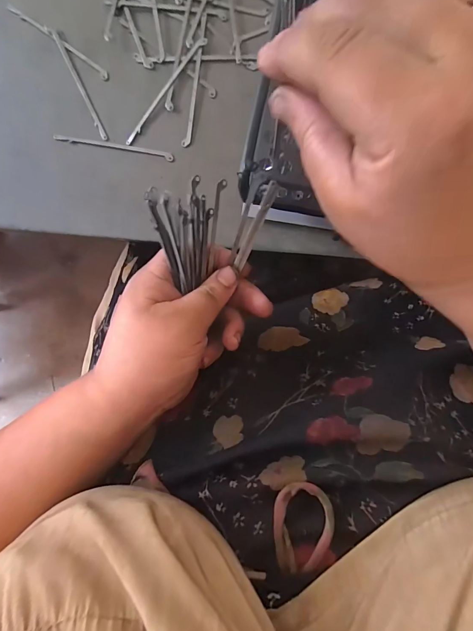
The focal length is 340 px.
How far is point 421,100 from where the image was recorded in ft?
0.341

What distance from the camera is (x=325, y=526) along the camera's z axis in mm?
187

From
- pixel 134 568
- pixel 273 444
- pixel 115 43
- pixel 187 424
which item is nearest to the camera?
pixel 134 568

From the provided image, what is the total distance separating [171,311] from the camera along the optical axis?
20.5 cm

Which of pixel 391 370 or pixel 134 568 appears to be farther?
pixel 391 370

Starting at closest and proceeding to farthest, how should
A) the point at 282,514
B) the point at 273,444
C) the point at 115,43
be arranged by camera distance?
the point at 282,514 → the point at 273,444 → the point at 115,43

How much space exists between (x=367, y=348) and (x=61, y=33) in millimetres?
390

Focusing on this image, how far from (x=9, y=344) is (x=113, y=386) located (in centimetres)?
85.3

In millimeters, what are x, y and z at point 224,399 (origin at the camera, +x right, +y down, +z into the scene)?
(-9, 61, 241)

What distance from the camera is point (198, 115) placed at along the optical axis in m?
0.304

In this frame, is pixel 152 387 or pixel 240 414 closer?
pixel 152 387

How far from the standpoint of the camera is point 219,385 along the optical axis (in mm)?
248

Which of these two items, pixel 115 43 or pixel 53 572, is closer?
pixel 53 572

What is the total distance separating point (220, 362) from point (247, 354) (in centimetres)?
2.2

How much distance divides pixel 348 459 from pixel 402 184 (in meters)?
0.161

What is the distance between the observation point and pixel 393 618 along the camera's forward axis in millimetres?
139

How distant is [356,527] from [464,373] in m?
0.144

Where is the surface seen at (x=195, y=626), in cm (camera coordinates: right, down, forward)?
(-1.5, 11.3, 12.0)

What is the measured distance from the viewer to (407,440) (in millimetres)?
205

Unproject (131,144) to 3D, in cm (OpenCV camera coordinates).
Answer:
(-9.6, -15.6, 31.0)

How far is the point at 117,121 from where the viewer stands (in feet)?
1.013

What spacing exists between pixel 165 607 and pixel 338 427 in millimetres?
127

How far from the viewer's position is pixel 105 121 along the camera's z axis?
0.309m
